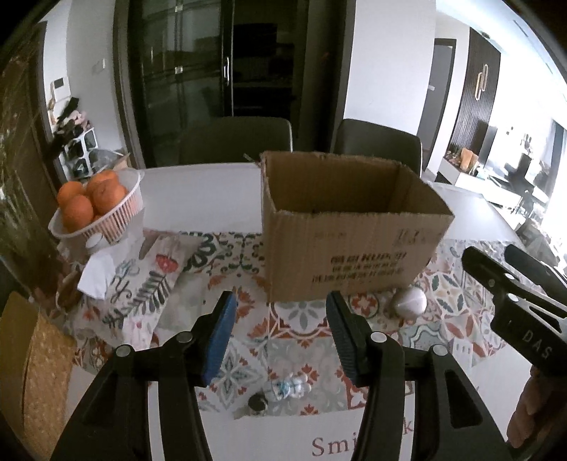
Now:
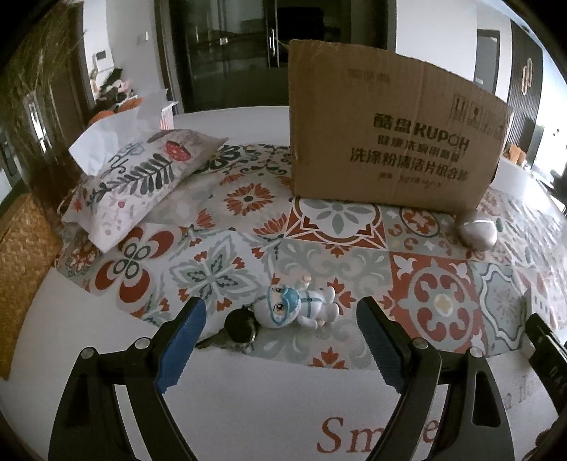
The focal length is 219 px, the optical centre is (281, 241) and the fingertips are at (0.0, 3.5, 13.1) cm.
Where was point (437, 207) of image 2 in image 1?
[379, 288]
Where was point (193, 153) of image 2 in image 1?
[179, 260]
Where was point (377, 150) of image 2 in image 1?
[332, 275]
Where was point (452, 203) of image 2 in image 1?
[392, 284]
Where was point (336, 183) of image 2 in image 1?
[301, 293]
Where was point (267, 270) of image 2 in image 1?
[262, 364]
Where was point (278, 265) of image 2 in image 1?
[269, 360]
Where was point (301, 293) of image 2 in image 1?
[289, 382]
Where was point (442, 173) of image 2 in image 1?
[382, 274]
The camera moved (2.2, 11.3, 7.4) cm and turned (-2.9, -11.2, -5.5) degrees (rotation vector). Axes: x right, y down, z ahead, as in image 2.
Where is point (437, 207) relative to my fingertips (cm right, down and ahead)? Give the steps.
Match in image 1: (379, 288)
Lens distortion: too large to triangulate
Depth ≈ 19.5 cm
Right of the camera ≈ 17.3 cm
Down from the camera ≈ -3.8 cm
From the fingertips = (right, down, depth) − fingertips = (17.3, -3.8, 19.5) − (0.0, 3.5, 13.1) = (17.3, -7.3, 6.4) cm
Between the fingers? no
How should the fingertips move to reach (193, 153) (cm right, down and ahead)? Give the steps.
Match in image 1: (179, 260)
Lens distortion: too large to triangulate
Depth ≈ 24.6 cm
Right of the camera ≈ -11.2 cm
Down from the camera ≈ -11.2 cm
From the fingertips = (right, down, depth) − fingertips = (-11.2, -11.2, 24.6) − (0.0, 3.5, 13.1) = (-11.2, -14.7, 11.5) cm
Between the fingers? no
